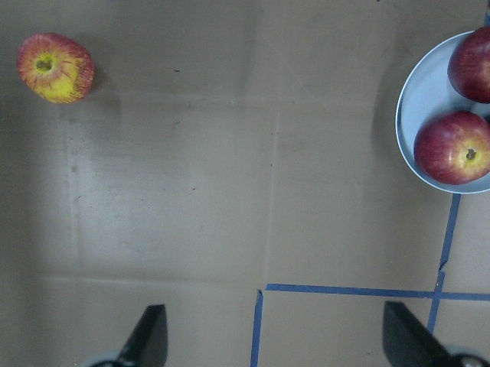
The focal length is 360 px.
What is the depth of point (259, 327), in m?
0.483
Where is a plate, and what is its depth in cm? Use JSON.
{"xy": [427, 95], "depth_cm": 40.7}
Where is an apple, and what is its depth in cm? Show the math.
Location: (55, 66)
Edges: (41, 96), (69, 39)
Size in the image = sqrt((69 - 41)^2 + (96 - 39)^2) = 64 px
Physical size: about 6.4 cm
Distance = focal length * physical size / size in the image = 360 * 6.4 / 64 = 36.0 cm
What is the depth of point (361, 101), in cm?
41.6
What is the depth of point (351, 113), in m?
0.419
